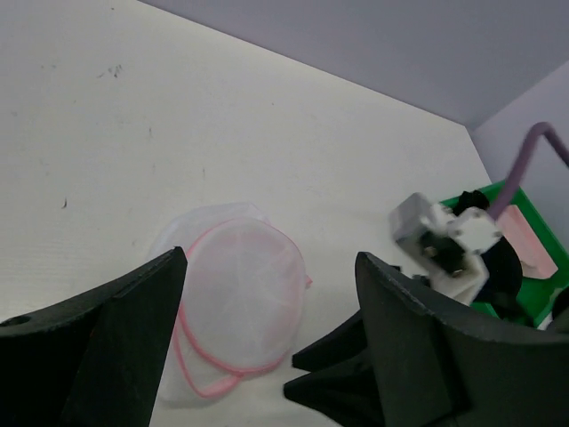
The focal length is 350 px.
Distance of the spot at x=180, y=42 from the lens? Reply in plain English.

The spot at x=180, y=42 is at a depth of 0.559 meters.

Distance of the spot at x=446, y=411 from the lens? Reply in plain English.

The spot at x=446, y=411 is at a depth of 0.070 meters.

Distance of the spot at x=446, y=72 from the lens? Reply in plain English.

The spot at x=446, y=72 is at a depth of 0.773 meters.

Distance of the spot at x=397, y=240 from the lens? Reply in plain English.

The spot at x=397, y=240 is at a depth of 0.199 meters.

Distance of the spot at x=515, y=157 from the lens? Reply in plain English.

The spot at x=515, y=157 is at a depth of 0.866 meters.

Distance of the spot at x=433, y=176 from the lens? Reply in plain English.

The spot at x=433, y=176 is at a depth of 0.741 meters.

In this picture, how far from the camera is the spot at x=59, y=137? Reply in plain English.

The spot at x=59, y=137 sits 0.391 meters from the camera.

